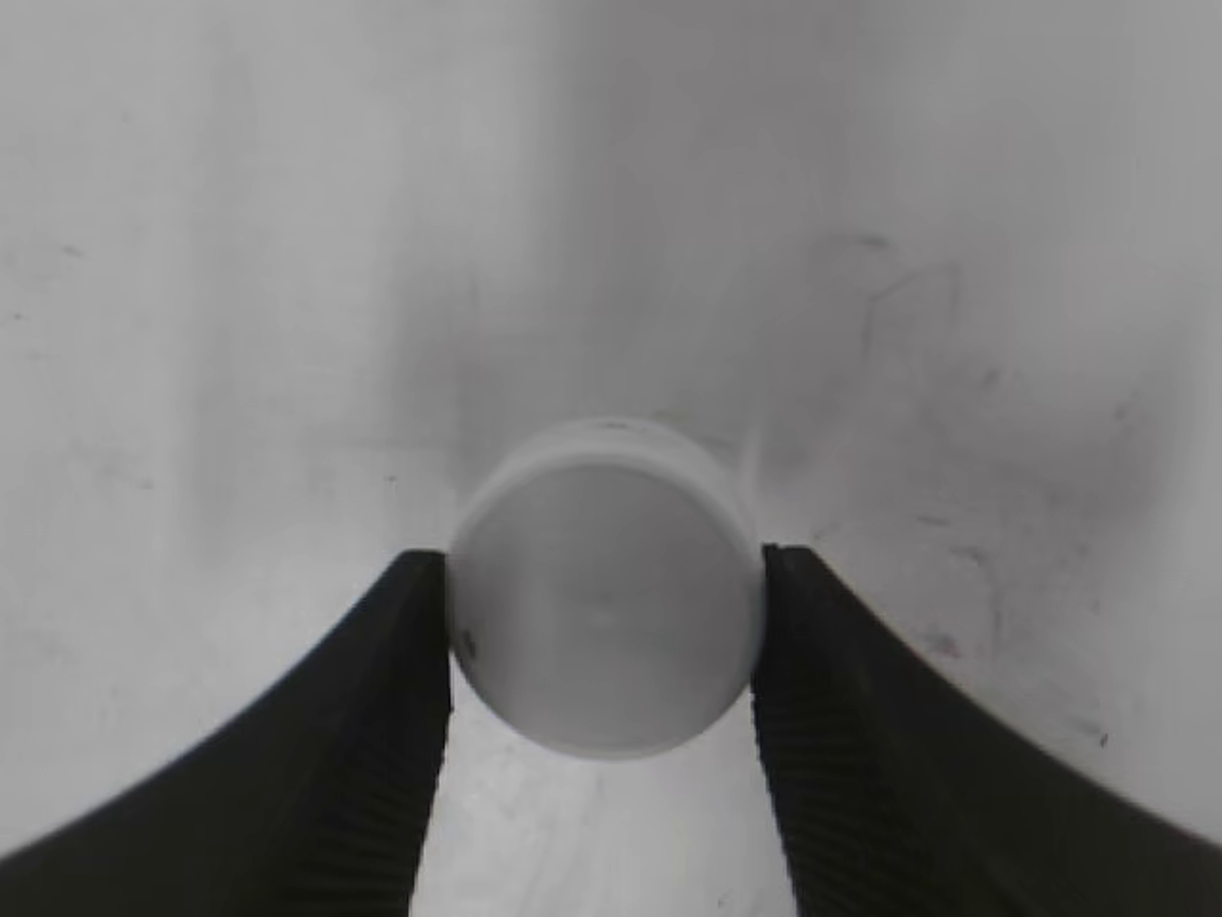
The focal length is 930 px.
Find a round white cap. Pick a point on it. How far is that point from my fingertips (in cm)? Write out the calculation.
Where the fingertips would meet: pixel (606, 620), depth ≈ 12.1 cm
Round white cap: pixel (602, 612), depth ≈ 11.3 cm
Ahead = object depth − fingertip depth = 11.3 − 12.1 = -0.8 cm
Right of the fingertips ≈ 0.0 cm
Down from the fingertips ≈ -0.3 cm
Straight-line distance = √(ahead² + right² + down²) = √((-0.8)² + 0.0² + (-0.3)²) = 0.9 cm
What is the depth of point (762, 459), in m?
0.129
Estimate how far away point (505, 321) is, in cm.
12.6
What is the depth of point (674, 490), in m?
0.111
